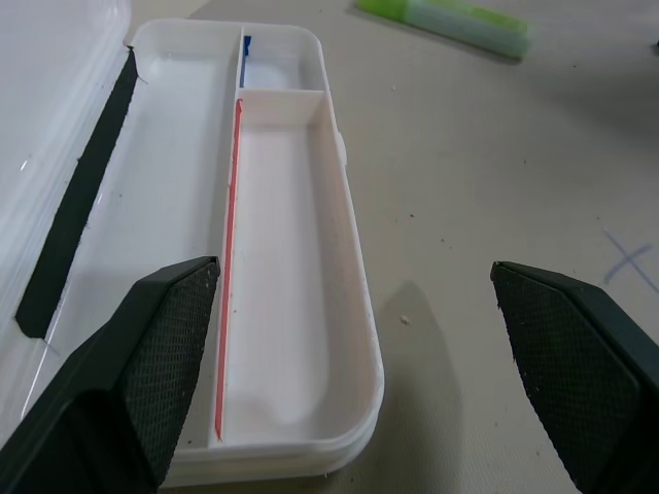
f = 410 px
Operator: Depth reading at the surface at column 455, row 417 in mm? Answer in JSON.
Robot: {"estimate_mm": 104}
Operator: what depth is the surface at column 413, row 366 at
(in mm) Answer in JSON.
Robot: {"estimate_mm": 111}
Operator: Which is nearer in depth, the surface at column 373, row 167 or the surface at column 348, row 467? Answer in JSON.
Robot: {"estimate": "surface at column 348, row 467"}
